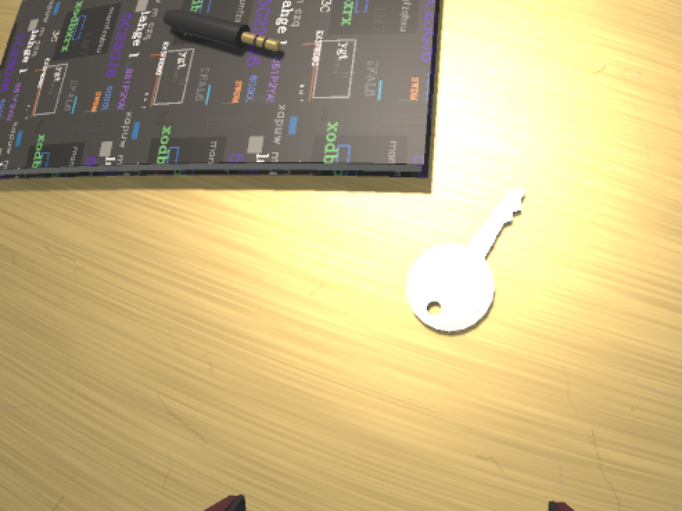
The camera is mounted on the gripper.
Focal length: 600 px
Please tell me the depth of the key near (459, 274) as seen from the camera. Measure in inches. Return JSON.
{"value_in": 6.6}
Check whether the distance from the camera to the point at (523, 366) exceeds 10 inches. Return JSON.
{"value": false}
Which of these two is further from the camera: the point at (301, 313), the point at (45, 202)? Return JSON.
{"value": "point at (45, 202)"}
